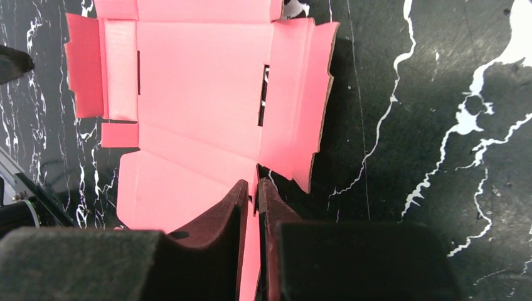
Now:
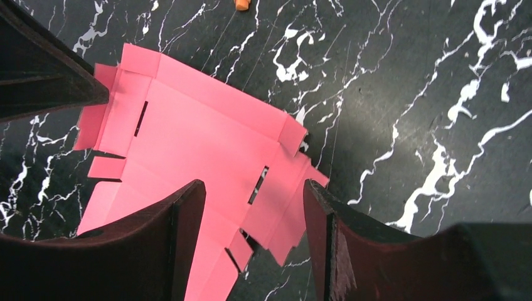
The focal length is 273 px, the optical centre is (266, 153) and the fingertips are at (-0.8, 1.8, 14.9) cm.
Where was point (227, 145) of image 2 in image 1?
[222, 62]
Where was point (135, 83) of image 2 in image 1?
[121, 32]
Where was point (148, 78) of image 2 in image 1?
[132, 22]
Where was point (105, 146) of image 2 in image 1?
[114, 114]
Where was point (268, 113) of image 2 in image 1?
out of view
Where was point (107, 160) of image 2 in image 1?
[117, 126]
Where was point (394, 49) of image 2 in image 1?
out of view
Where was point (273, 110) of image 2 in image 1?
out of view
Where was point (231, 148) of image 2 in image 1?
[226, 64]
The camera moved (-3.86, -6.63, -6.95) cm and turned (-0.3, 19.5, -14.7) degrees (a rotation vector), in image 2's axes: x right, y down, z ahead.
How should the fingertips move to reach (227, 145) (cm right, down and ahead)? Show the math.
In image 1: (222, 62)
Lens distortion: small
Corrected for the turn = (222, 62) rotated by (0.3, -19.5, 14.7) degrees = (147, 29)
Disparity in y = 29 - 145 = -116 px
Pixels from centre = 29 - 153 = -124 px
Depth = (focal length * move down - pixels from centre * move ahead) / disparity = (273 * (-6.63) - (-124) * (-6.95)) / (-116) = (-1809.99 - 861.8) / (-116) = -2671.79 / (-116) = 23.0 cm
Right of the camera = (x - centre x) * depth / focal length = (227 - 266) * 23.0 / 273 = -3.3 cm
Down from the camera = (y - centre y) * depth / focal length = (145 - 153) * 23.0 / 273 = -0.7 cm
From the fingertips = (right, down, depth) - fingertips = (-3.3, -0.7, 23.0) - (-0.8, 1.8, 14.9) = (-2.5, -2.5, 8.1) cm
Would the fingertips close on that exact spot? no
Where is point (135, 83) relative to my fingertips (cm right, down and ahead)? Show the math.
In image 1: (121, 32)
Lens distortion: small
Corrected for the turn = (121, 32) rotated by (0.3, -19.5, 14.7) degrees = (21, -59)
Disparity in y = -59 - 83 = -142 px
Pixels from centre = -59 - 153 = -212 px
Depth = (focal length * move down - pixels from centre * move ahead) / disparity = (273 * (-6.63) - (-212) * (-6.95)) / (-142) = (-1809.99 - 1473.4) / (-142) = -3283.39 / (-142) = 23.1 cm
Right of the camera = (x - centre x) * depth / focal length = (135 - 266) * 23.1 / 273 = -11.1 cm
Down from the camera = (y - centre y) * depth / focal length = (83 - 153) * 23.1 / 273 = -5.9 cm
From the fingertips = (right, down, depth) - fingertips = (-11.1, -5.9, 23.1) - (-0.8, 1.8, 14.9) = (-10.3, -7.7, 8.2) cm
Would the fingertips close on that exact spot? no
